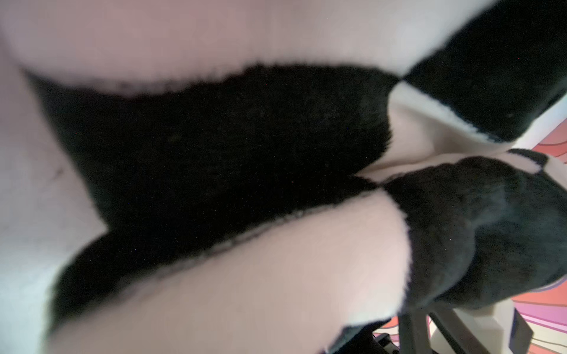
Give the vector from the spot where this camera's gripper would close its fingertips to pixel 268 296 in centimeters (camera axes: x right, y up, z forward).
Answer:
(-0.4, 2.2, -4.6)

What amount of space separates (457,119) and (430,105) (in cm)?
1.3

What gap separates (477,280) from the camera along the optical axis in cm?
7.1

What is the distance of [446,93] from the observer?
5.7 cm

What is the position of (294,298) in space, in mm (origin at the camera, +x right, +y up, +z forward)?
(3, -30, 50)

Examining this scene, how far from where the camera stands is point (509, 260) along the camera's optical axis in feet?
0.229

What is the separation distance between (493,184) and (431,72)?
0.040m

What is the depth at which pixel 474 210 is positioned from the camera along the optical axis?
0.203ft

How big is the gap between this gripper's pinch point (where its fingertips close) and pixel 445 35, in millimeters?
103

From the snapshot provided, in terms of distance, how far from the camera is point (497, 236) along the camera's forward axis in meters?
0.069

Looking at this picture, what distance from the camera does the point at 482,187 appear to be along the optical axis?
61mm

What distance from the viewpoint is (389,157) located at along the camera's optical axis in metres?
0.068

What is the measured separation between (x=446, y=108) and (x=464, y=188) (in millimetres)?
24

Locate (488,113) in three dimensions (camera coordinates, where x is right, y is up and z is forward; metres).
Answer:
(0.065, 0.018, 0.062)

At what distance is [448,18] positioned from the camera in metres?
0.047

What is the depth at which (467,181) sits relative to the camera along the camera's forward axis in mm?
63

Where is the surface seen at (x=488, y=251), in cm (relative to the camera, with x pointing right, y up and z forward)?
(7.3, -2.6, 7.0)

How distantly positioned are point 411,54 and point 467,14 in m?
0.014
